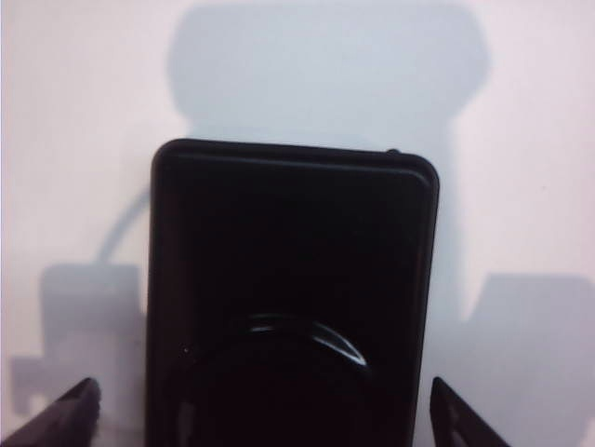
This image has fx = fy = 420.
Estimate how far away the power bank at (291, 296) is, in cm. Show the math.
Physical span ≈ 6.8 cm
Edges: (148, 292), (427, 300)
Apparent span = √((427 − 148)² + (300 − 292)²) = 279 px
Distance = focal length × physical span ÷ apparent span = 420 × 6.8 ÷ 279 = 10.2 cm
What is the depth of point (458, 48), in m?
0.110
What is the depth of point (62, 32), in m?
0.115
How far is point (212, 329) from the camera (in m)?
0.100
